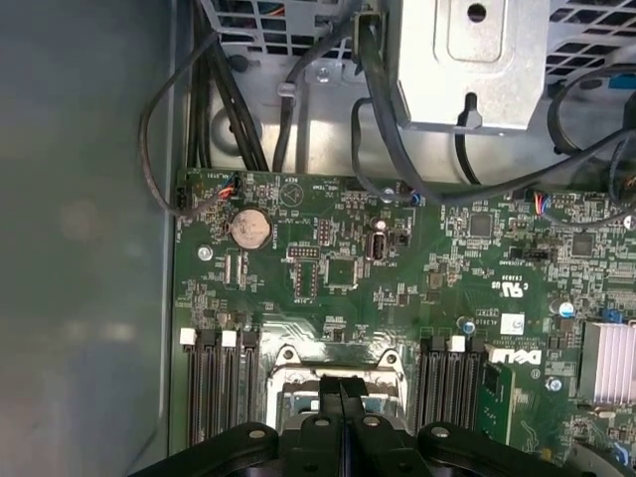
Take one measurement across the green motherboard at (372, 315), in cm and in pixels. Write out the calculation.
Physical size ≈ 25.3 cm
Edges: (174, 310), (628, 322)
Size in pixels = √((628 - 174)² + (322 - 310)²) = 454 px
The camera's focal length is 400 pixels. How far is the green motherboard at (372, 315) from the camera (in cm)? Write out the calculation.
Depth = focal length · physical size / size in pixels = 400 · 25.3 / 454 = 22.3 cm
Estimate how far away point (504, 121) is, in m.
0.129
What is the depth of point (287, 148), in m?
0.224
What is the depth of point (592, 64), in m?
0.200
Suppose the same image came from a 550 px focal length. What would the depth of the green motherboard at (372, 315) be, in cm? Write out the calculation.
Depth = focal length · physical size / size in pixels = 550 · 25.3 / 454 = 30.6 cm
